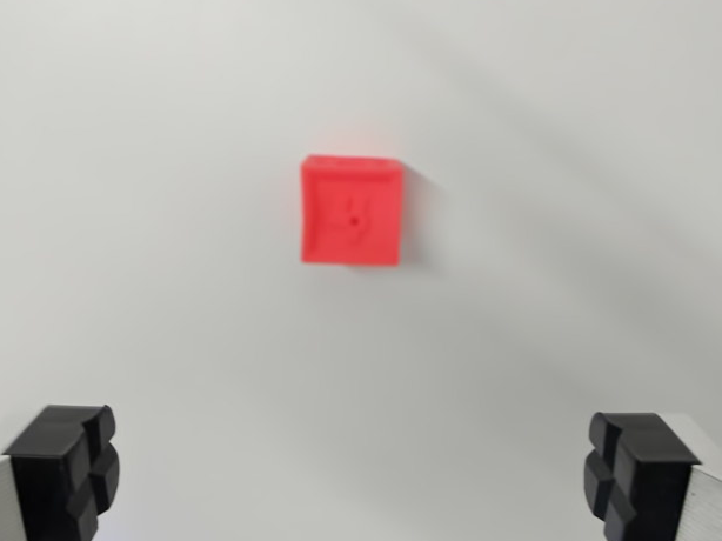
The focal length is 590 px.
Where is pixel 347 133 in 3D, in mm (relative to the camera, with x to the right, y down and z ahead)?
(-8, -80, 348)

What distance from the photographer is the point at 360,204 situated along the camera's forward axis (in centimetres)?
31.7

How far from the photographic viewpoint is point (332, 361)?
39.0 cm

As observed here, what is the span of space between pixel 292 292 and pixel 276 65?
135 millimetres

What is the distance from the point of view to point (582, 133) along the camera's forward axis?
349 mm

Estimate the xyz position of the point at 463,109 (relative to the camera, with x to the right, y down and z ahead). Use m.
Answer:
(0.060, -0.093, 0.345)

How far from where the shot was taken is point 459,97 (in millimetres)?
343

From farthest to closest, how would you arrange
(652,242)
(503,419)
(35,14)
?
(503,419) > (652,242) > (35,14)

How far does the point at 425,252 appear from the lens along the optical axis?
36.9 centimetres

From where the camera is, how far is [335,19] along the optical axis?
0.331m

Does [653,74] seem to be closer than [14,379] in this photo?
Yes

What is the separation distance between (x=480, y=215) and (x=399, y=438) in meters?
0.161

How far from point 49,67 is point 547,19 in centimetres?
27.9

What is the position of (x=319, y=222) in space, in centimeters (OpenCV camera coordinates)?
(-2.2, -2.5, 31.7)

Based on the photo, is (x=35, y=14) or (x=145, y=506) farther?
(x=145, y=506)

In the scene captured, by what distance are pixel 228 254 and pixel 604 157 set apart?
0.234 meters

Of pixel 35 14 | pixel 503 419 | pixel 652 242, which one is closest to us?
pixel 35 14

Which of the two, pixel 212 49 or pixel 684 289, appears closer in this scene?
pixel 212 49

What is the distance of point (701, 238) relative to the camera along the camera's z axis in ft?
1.203

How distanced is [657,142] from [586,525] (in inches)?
10.52

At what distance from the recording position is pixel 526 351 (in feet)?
1.272

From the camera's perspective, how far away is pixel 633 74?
0.340 m

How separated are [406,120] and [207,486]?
11.03 inches
